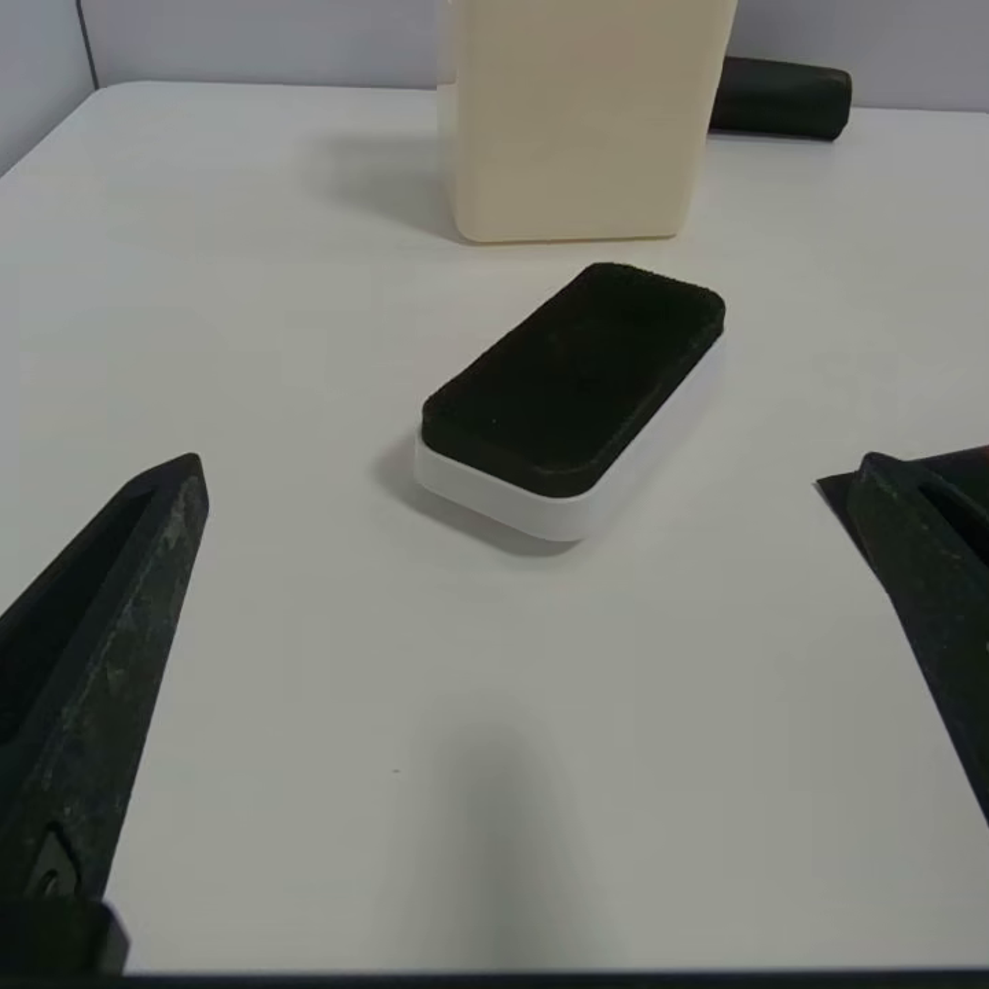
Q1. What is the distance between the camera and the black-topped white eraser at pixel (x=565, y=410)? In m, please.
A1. About 0.258m

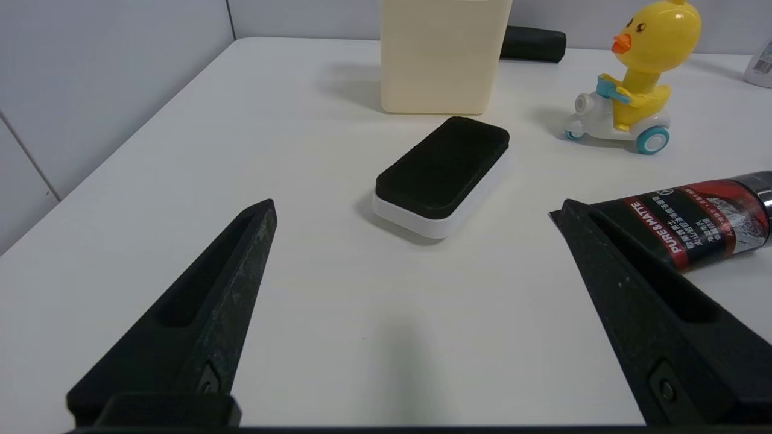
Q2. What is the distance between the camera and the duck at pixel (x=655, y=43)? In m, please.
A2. About 0.294m

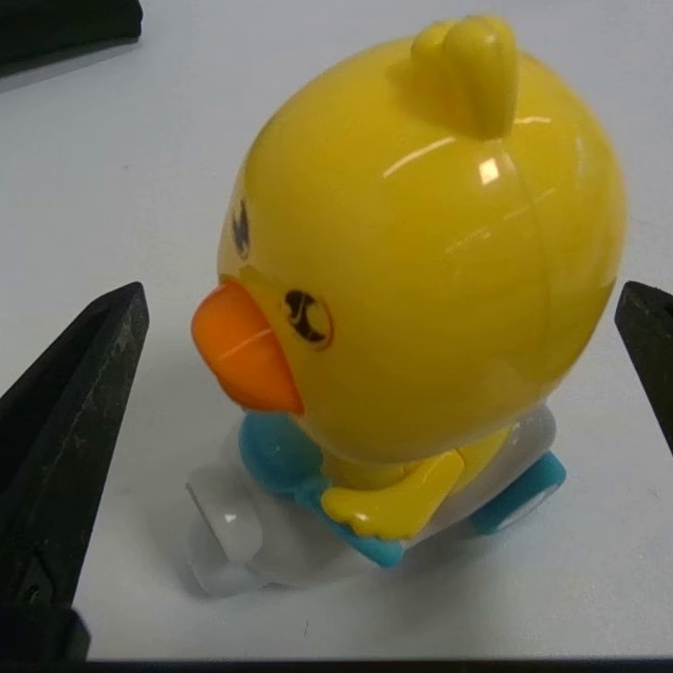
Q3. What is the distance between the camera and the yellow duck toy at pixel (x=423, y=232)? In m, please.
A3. About 0.070m

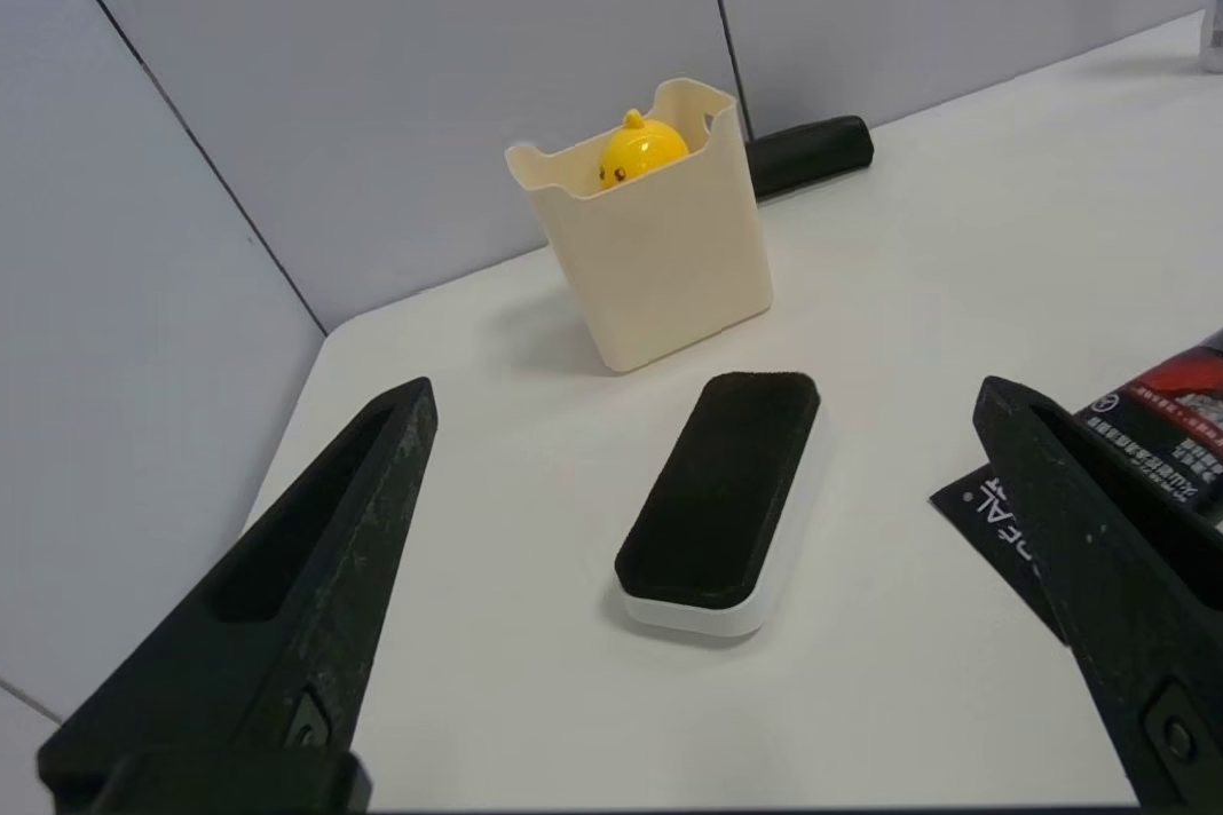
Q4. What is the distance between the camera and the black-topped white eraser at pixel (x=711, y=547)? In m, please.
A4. About 0.274m

